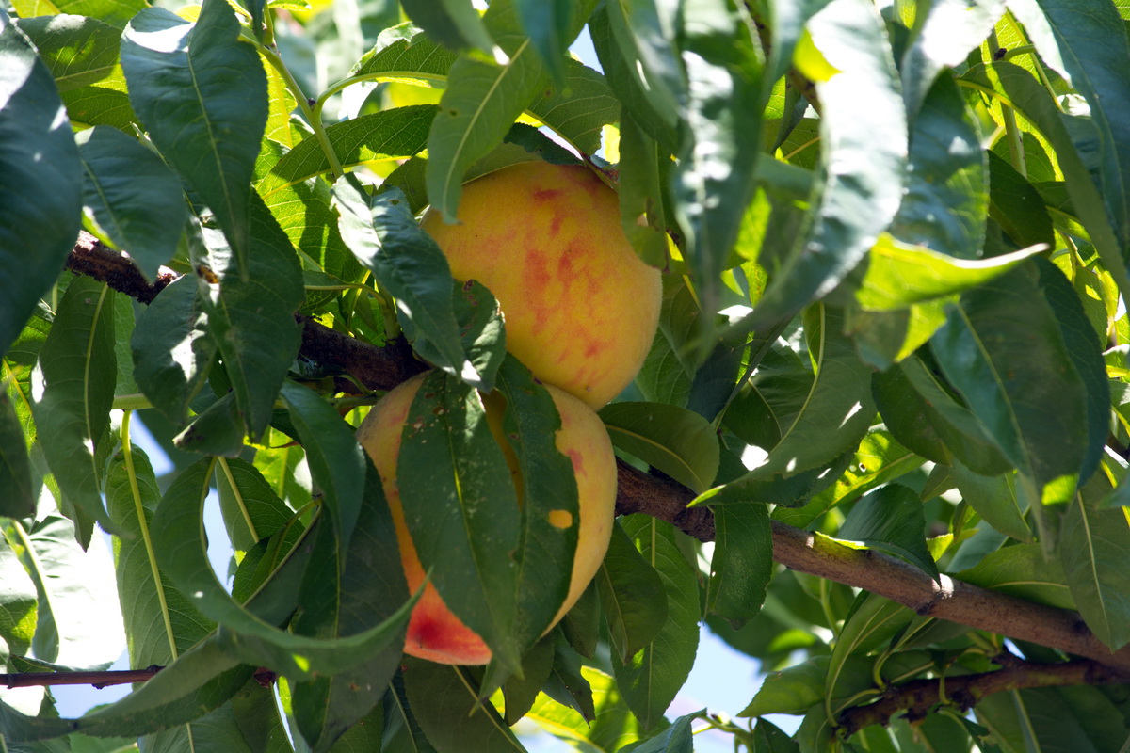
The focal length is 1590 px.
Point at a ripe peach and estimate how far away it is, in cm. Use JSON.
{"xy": [589, 497], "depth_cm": 44.8}
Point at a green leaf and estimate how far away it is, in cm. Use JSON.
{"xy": [462, 509], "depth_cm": 40.3}
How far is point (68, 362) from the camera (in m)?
0.457
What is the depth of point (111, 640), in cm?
55.6
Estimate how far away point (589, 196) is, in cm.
47.1
